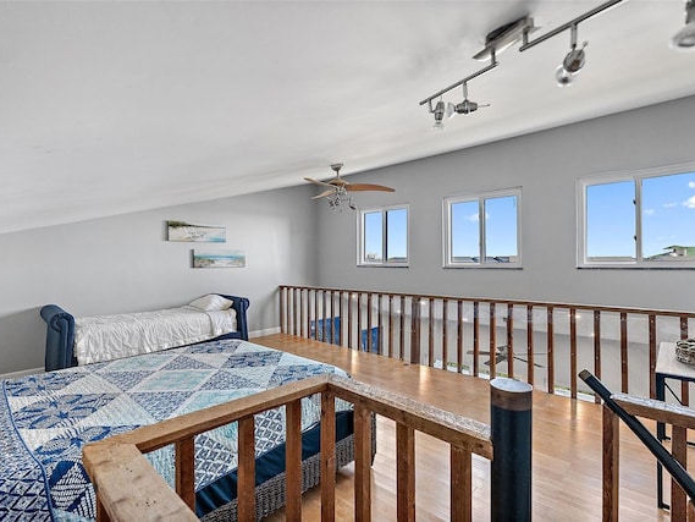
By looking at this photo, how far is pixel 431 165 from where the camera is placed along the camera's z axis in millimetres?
5366

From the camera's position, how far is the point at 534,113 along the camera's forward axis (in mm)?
3109

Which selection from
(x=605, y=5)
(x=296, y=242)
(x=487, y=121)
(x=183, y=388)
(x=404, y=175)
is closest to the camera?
(x=605, y=5)

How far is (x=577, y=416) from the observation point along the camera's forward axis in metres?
2.75

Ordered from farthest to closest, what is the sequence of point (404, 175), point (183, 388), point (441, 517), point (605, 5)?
point (404, 175)
point (183, 388)
point (441, 517)
point (605, 5)

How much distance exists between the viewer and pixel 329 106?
2.07 m

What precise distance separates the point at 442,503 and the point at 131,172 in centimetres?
286

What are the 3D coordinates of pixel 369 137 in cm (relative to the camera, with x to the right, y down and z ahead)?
(20, -110, 316)

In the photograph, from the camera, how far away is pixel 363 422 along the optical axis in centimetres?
109

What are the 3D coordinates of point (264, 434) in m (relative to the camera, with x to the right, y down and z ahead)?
(-0.42, 0.89, 1.83)

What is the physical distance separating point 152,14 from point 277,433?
5.97ft

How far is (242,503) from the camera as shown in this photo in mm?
1120

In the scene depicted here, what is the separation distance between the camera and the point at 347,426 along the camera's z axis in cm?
221

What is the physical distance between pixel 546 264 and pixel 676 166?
1525mm

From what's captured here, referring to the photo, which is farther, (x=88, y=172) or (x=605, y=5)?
(x=88, y=172)

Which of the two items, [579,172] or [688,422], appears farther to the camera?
[579,172]

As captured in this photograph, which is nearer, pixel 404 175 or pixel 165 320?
pixel 165 320

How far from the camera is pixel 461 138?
3.95m

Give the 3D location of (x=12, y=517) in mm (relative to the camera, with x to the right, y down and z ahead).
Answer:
(-1080, 829, 1172)

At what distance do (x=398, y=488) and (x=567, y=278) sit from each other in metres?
3.92

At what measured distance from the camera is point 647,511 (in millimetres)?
1737

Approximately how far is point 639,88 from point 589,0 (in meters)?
1.97

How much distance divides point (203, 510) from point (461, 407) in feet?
6.85
